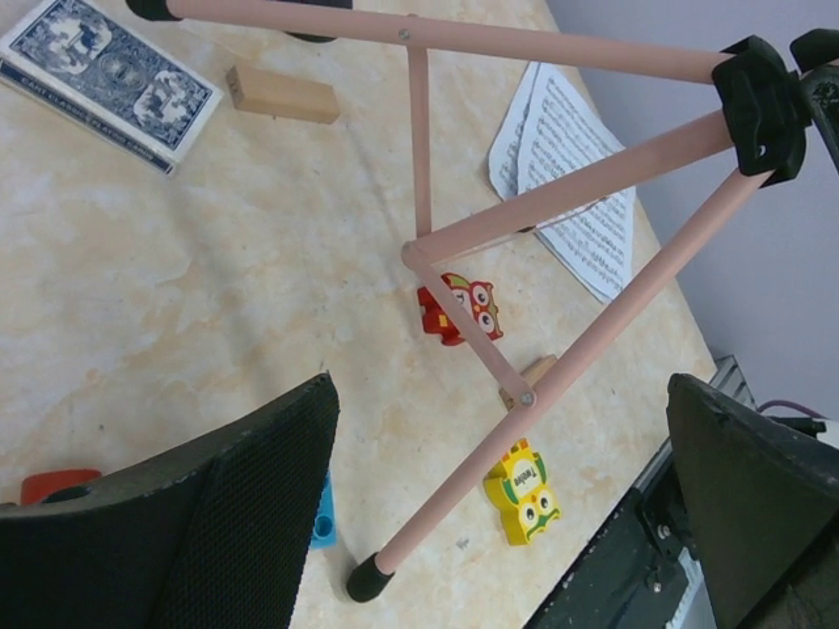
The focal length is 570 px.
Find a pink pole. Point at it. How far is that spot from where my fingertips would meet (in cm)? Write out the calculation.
Where the fingertips would meet: pixel (502, 388), depth ≈ 14.9 cm
Pink pole: pixel (737, 189), depth ≈ 25.0 cm
Ahead = object depth - fingertip depth = 25.0 - 14.9 = 10.1 cm
Right of the fingertips ≈ 10.4 cm
Down from the fingertips ≈ -7.5 cm
Straight-line distance = √(ahead² + right² + down²) = √(10.1² + 10.4² + (-7.5)²) = 16.3 cm
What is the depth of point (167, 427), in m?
0.282
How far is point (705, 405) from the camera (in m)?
0.120
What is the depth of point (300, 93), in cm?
40.0
